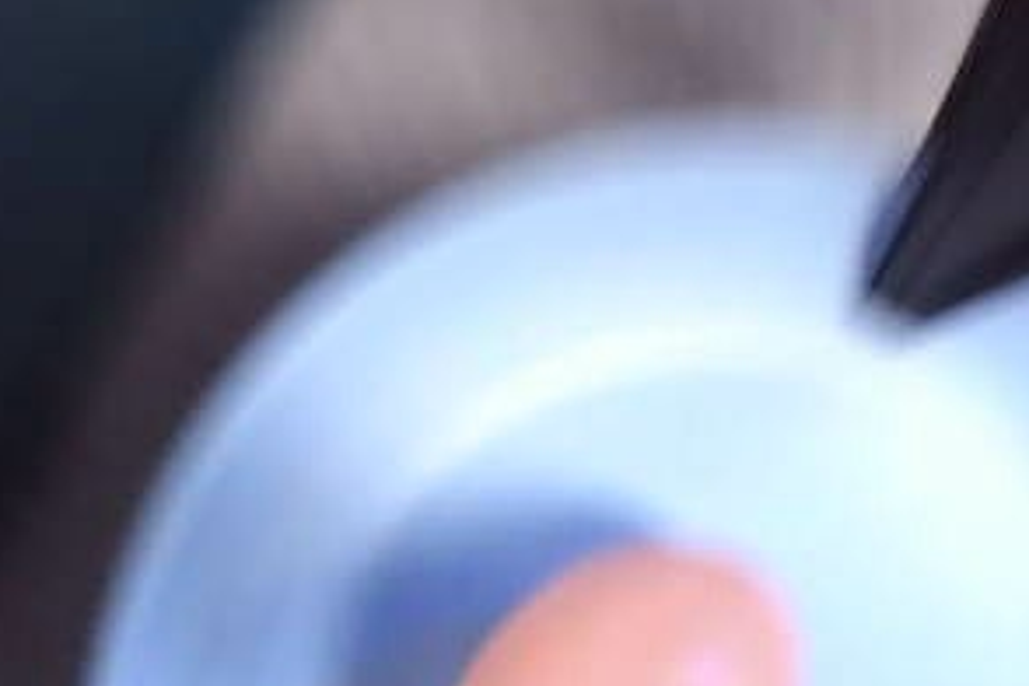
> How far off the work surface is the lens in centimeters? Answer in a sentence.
The lens's height over the work surface is 30.7 cm.
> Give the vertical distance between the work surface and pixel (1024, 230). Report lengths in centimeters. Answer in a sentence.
Pixel (1024, 230) is 13.0 cm above the work surface.
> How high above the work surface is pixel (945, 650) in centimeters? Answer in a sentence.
Pixel (945, 650) is 1.8 cm above the work surface.
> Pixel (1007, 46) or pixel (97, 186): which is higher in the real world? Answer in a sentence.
Of pixel (1007, 46) and pixel (97, 186), pixel (1007, 46) is higher.
